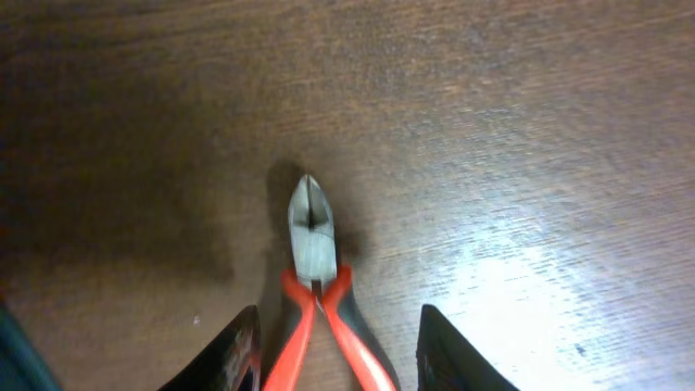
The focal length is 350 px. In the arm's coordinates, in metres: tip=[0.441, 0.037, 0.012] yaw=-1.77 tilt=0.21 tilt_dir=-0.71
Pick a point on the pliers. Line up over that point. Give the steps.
Pliers: pixel (317, 272)
Going straight down, the gripper lands at: (340, 306)
Error right in the picture ~ -0.007 m
Error up in the picture ~ 0.010 m
Picture right, in the arm's axes = (cos(yaw), sin(yaw)) = (cos(-1.77), sin(-1.77)) = (-0.198, -0.980)
Picture up, in the arm's axes = (-sin(yaw), cos(yaw)) = (0.980, -0.198)
Move = error right * picture right + error up * picture up = -0.007 * (-0.198, -0.980) + 0.010 * (0.980, -0.198) = (0.011, 0.005) m
Goal = tip + move = (0.441, 0.037) + (0.011, 0.005) = (0.452, 0.042) m
Distance to move = sqrt(0.011**2 + 0.005**2) = 0.012 m
Lined up before moving (within 0.02 m)? 0.012 < 0.02, so yes
